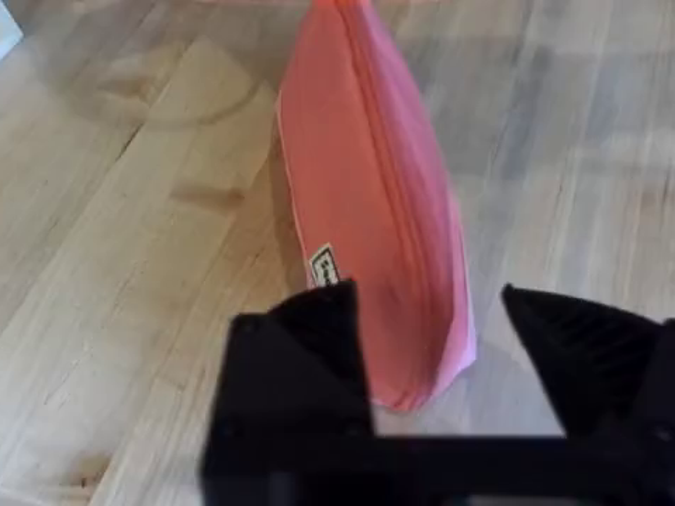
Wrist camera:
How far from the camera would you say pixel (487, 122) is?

13.6 inches

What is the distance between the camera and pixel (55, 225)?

12.1 inches

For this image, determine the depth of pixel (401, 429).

10.4 inches

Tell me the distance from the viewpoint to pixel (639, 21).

15.3 inches

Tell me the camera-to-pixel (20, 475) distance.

9.8 inches

